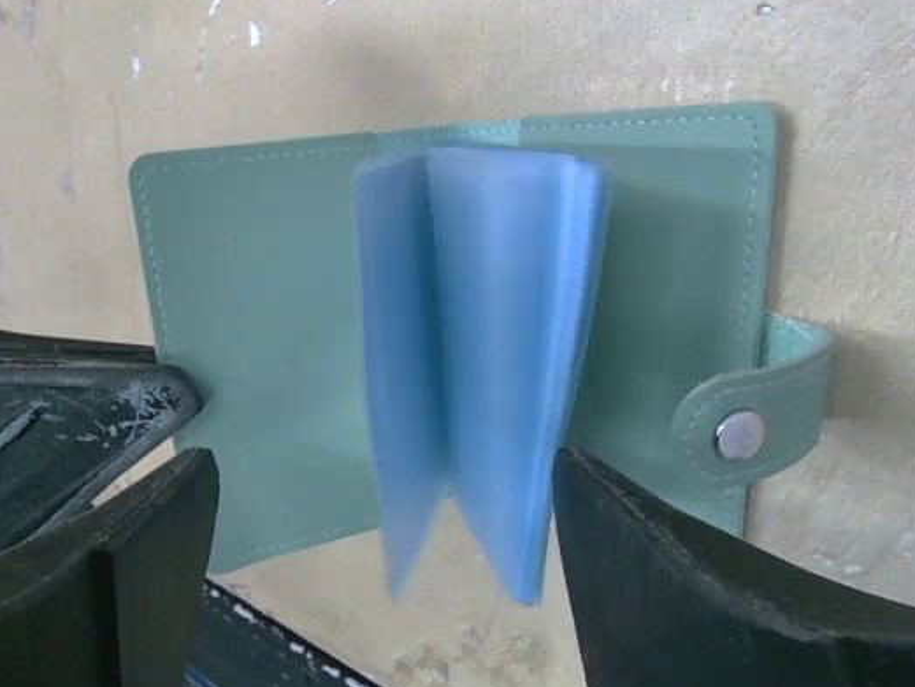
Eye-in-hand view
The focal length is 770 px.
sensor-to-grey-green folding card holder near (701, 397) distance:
13.0cm
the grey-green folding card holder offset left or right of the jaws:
right: 5.5cm
